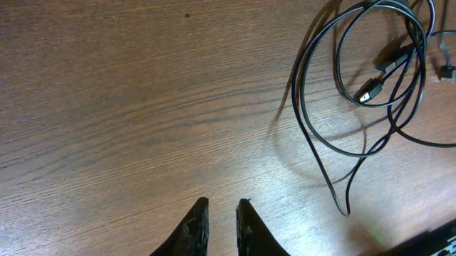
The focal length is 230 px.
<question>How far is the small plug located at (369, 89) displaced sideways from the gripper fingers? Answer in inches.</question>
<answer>6.3 to the right</answer>
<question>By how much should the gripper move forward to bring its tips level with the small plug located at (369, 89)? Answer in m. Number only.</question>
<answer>0.183</answer>
